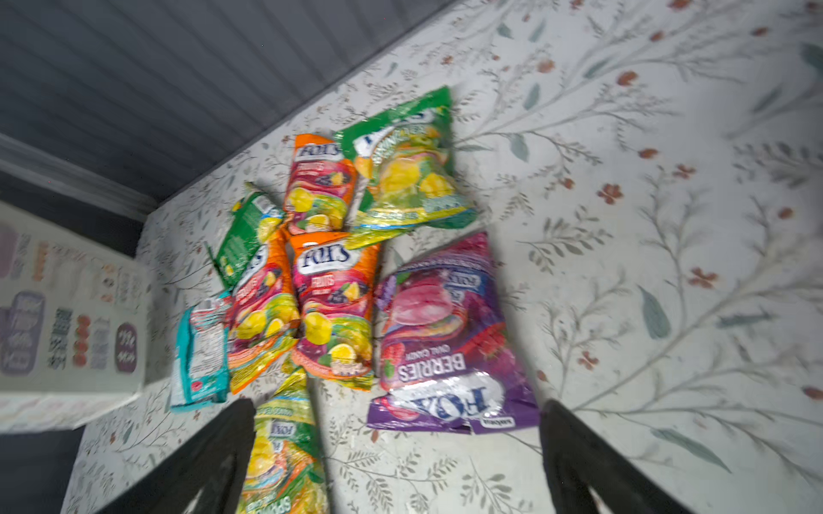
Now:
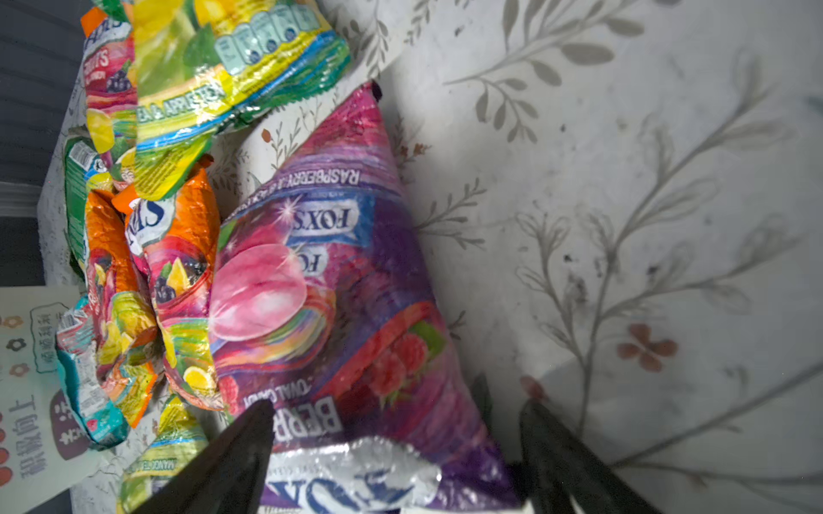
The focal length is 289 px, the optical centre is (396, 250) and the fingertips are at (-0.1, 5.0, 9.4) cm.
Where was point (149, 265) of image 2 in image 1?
[321, 281]
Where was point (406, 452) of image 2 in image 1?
[493, 379]
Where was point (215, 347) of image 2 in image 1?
[394, 327]
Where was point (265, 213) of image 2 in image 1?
[430, 272]
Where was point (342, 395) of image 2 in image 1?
[466, 352]
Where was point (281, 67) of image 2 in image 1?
[446, 214]
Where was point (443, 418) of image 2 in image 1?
[509, 369]
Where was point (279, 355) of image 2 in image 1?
[435, 333]
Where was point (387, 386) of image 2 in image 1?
[488, 351]
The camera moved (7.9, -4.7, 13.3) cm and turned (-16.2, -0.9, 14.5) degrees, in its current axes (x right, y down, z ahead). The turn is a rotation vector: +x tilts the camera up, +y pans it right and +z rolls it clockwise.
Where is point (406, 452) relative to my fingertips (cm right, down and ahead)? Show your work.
In image 1: (493, 379)
Lens distortion: small
Corrected for the turn = (493, 379) rotated by (16.2, 0.9, -14.5) degrees = (509, 265)
Parallax in y = 265 − 452 = -187 px
Pixels from centre = 265 − 250 = 15 px
Depth = (focal length × move down − pixels from centre × move ahead) / parallax = (289 × (-4.7) − 15 × 13.3) / (-187) = (-1358.3 − 199.5) / (-187) = -1557.8 / (-187) = 8.3 cm
Right of the camera ≈ 0.3 cm
Down from the camera ≈ 5.5 cm
From the fingertips = (right, down, depth) − fingertips = (0.3, 5.5, 8.3) − (-0.1, 5.0, 9.4) = (0.4, 0.5, -1.1) cm
Between the fingers? yes
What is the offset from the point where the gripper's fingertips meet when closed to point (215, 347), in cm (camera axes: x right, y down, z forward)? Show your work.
In image 1: (394, 327)
Lens distortion: small
Corrected for the turn = (394, 327) rotated by (16.2, 0.9, -14.5) degrees = (407, 242)
Parallax in x = 407 − 215 = 192 px
Pixels from centre = 407 − 396 = 11 px
Depth = (focal length × move right − pixels from centre × move ahead) / parallax = (289 × 7.9 − 11 × 13.3) / 192 = (2283.1 − 146.3) / 192 = 2136.8 / 192 = 11.1 cm
Right of the camera ≈ -7.0 cm
Down from the camera ≈ 3.5 cm
From the fingertips = (right, down, depth) − fingertips = (-7.0, 3.5, 11.1) − (-0.1, 5.0, 9.4) = (-6.9, -1.5, 1.7) cm
Between the fingers? no
